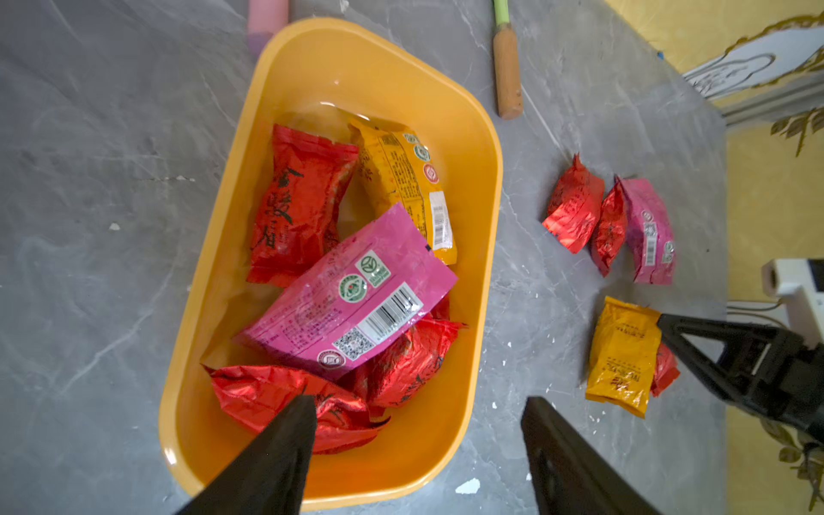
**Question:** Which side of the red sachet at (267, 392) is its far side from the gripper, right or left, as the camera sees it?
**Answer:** left

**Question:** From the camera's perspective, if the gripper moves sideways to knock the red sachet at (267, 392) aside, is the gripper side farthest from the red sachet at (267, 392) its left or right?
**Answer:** right

